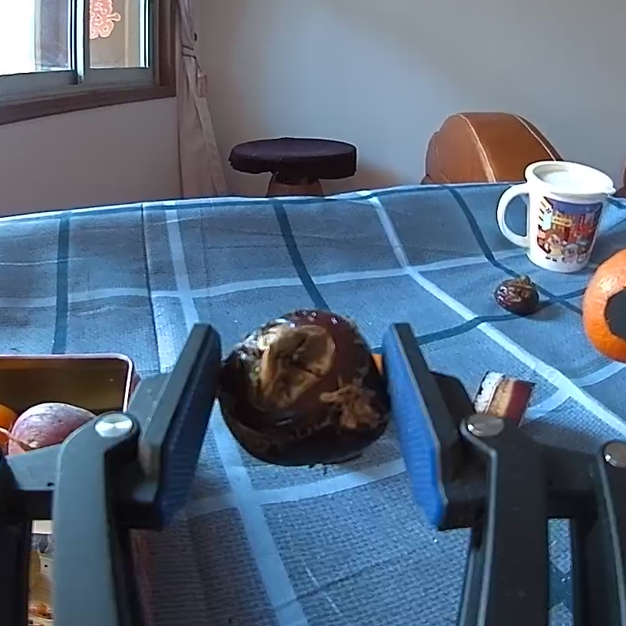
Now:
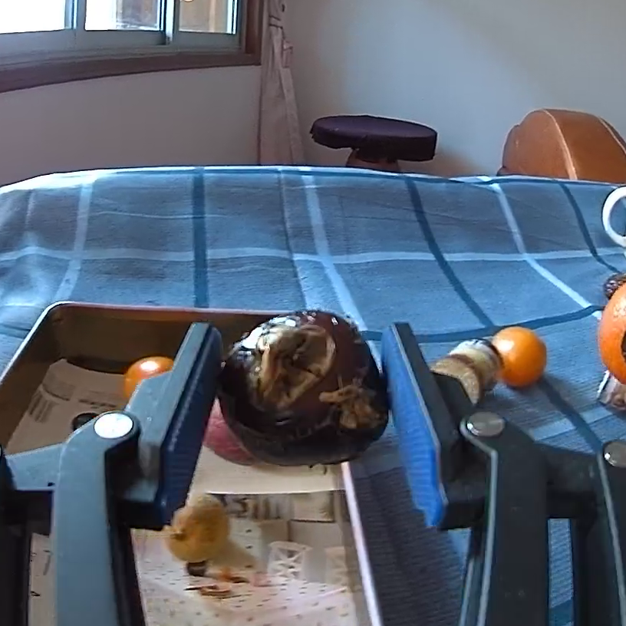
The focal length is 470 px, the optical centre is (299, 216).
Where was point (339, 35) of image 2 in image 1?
[253, 59]
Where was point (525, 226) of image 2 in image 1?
[407, 238]
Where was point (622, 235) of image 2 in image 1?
[521, 235]
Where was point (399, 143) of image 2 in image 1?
[318, 163]
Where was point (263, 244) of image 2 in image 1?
[122, 284]
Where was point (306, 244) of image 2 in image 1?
[166, 280]
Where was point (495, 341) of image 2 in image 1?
hidden
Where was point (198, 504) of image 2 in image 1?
hidden
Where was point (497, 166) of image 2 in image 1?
[421, 175]
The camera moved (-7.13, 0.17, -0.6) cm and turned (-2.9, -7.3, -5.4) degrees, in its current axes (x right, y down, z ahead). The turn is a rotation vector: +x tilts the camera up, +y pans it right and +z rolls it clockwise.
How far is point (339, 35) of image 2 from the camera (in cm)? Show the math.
In image 1: (253, 59)
Lens distortion: too large to triangulate
Estimated depth ~ 249.6 cm
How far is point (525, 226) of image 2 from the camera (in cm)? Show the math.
In image 1: (407, 238)
Lens distortion: too large to triangulate
Estimated depth ~ 45.4 cm
